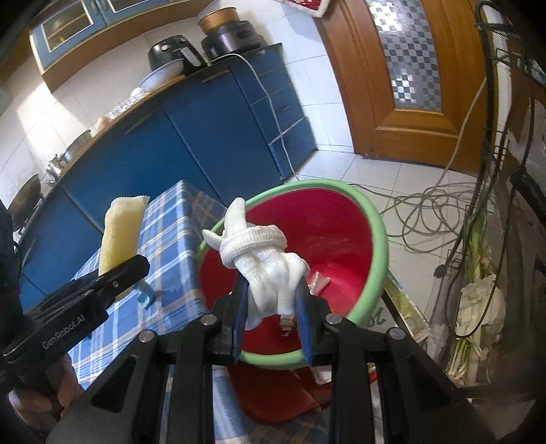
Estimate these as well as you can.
Please determine how far apart the point at (x=128, y=233) and the point at (x=330, y=224) are. Answer in centimetres.
27.4
Report the depth value at the point at (x=400, y=225). Answer in centimetres.
76.1
The point at (x=418, y=190) — depth? Answer in centimetres.
82.4
Can you tell how far the point at (x=330, y=224) is from the camera? Answer in centimetres.
31.9
how far apart the point at (x=392, y=206) and the point at (x=400, y=225)
Answer in centimetres.
11.7
Please give distance of the point at (x=211, y=114) from the point at (x=418, y=190). Answer in centimetres.
102.0
Give the depth of the point at (x=211, y=114) relative to the camera. Answer in centimetres.
78.3
